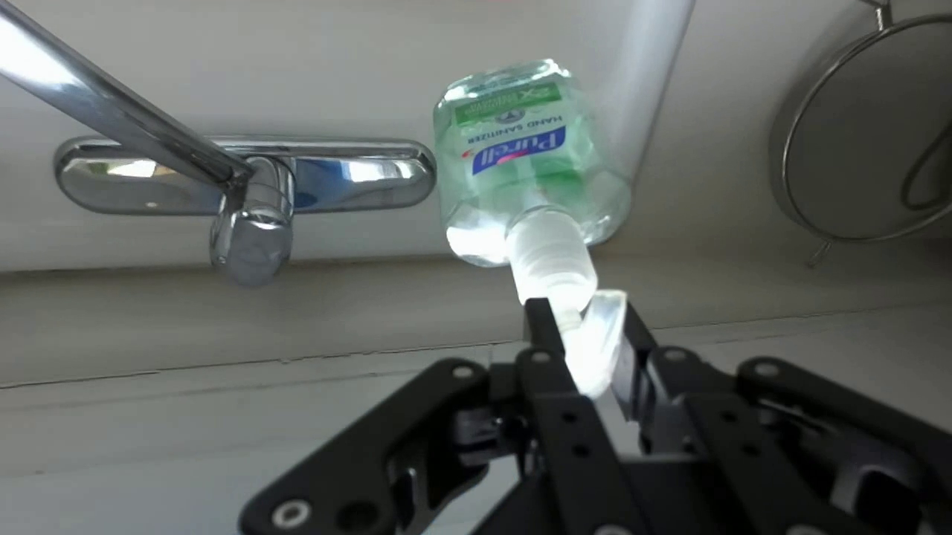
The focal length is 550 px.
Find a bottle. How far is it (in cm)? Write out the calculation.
Position in the image: (533, 188)
Edges: (447, 239), (607, 155)
Span in the image = √((607 − 447)² + (239 − 155)²) = 181 px
Real span ≈ 6.8 cm
Distance from the camera = focal length × real span ÷ span in the image = 550 × 6.8 ÷ 181 = 20.7 cm
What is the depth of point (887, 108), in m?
0.50
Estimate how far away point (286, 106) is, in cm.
38.2
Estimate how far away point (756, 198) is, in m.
0.53
